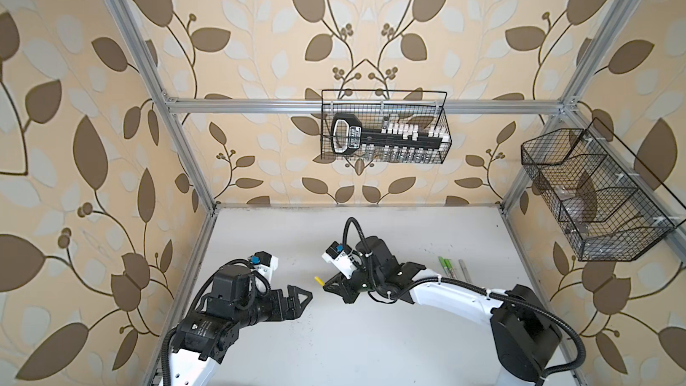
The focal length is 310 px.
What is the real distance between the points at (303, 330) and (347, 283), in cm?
26.2
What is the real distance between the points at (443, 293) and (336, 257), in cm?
27.3
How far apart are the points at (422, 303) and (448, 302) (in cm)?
7.2
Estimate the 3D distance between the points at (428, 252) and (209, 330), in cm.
80.0
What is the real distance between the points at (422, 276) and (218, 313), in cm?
39.2
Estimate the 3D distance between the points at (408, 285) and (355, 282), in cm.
16.3
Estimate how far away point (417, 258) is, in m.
1.08
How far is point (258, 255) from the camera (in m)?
0.67
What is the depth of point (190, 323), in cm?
50.1
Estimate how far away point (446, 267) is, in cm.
104.3
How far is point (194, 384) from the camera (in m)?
0.45
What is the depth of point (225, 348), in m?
0.51
